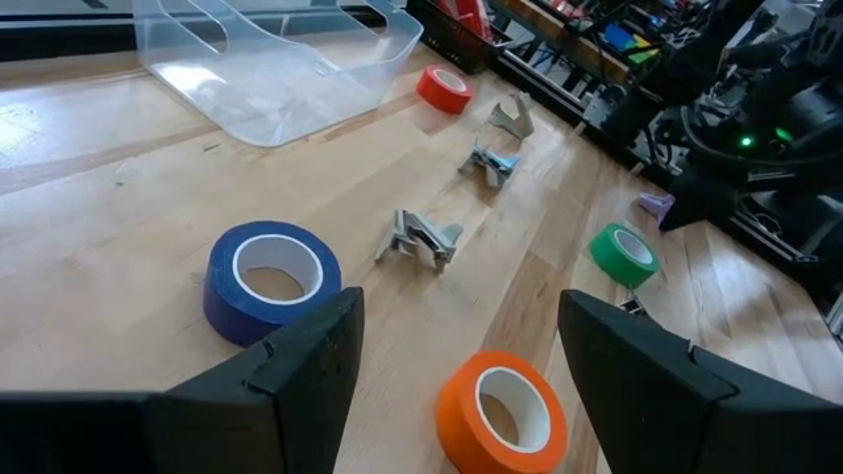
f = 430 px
1. How far do I need to slide sideways to line up with the orange-red tape roll near (495, 374)? Use mm. Just the number. Positive means right.
+28
2. As the gripper's camera sees it, which way, up or down, to aim at the orange-red tape roll near (495, 374)?
down
3. If I'm looking through this camera, how far away is the blue-purple tape roll near (265, 244)? Use mm. Just the number.
218
4. From the tips of the fingers, how far forward along the approach axis is the orange-red tape roll near (495, 374)? Use mm. Just the number.
92
5. Find the left/right offset of the blue-purple tape roll near (265, 244) relative to the tips of the gripper. Use mm. Just the number. Count right as positive.
-92
